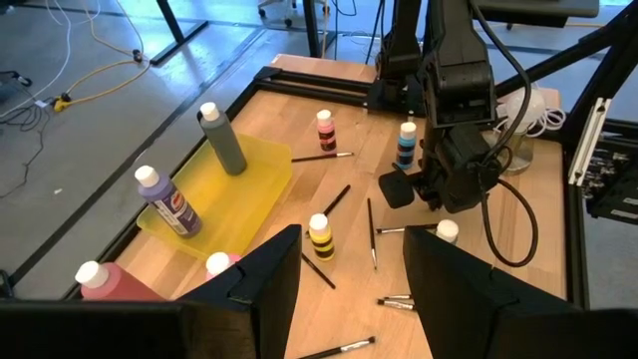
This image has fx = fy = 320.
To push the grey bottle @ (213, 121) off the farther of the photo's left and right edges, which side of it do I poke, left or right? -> left
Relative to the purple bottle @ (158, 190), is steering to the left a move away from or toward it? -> toward
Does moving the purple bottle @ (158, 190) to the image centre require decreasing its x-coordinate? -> no
